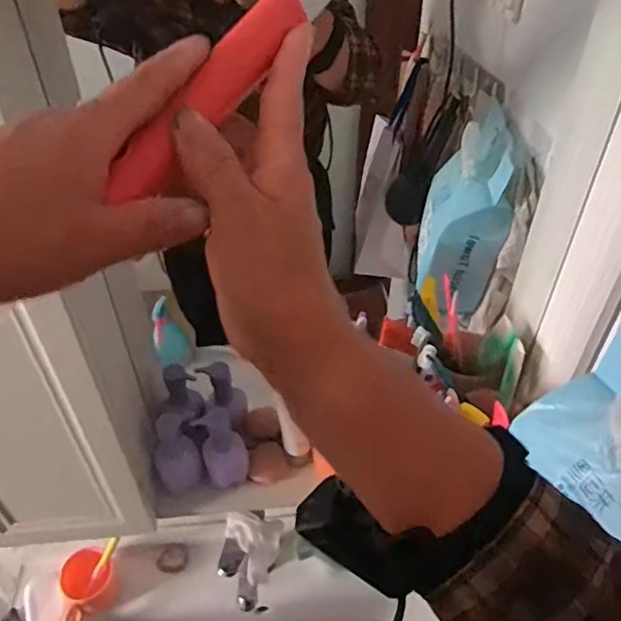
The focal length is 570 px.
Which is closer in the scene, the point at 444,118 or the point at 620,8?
the point at 620,8

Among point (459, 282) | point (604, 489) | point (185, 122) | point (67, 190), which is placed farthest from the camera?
point (459, 282)

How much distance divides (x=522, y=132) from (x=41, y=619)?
1031 mm

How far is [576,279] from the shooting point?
61.4 cm

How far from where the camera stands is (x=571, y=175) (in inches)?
24.15

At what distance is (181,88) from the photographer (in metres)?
0.237

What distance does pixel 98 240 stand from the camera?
8.26 inches

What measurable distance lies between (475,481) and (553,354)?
18.90 inches

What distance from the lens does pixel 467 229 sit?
781 mm

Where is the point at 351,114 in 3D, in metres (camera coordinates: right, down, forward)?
(0.098, -0.465, 1.340)

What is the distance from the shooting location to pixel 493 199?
754mm

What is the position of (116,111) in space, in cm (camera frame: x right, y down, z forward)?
(-7.3, -7.5, 21.4)

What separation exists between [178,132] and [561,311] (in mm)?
550

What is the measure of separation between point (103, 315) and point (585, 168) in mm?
570

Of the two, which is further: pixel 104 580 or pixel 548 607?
pixel 104 580

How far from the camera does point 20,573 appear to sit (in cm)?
96.2

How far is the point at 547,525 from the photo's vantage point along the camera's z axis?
242 mm

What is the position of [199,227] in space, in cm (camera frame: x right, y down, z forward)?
(-4.5, -3.3, 22.8)

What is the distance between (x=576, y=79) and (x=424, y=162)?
38.1 centimetres

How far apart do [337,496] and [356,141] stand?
1.210 metres

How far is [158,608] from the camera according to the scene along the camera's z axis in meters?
0.947

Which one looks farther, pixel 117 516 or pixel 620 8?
pixel 117 516

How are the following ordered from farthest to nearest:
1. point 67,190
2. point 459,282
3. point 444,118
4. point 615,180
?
1. point 444,118
2. point 459,282
3. point 615,180
4. point 67,190
